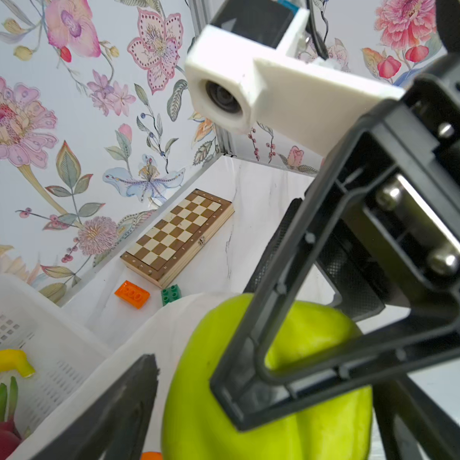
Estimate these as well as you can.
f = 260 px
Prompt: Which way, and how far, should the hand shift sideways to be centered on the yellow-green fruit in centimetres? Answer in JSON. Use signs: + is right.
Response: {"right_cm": 1.7}

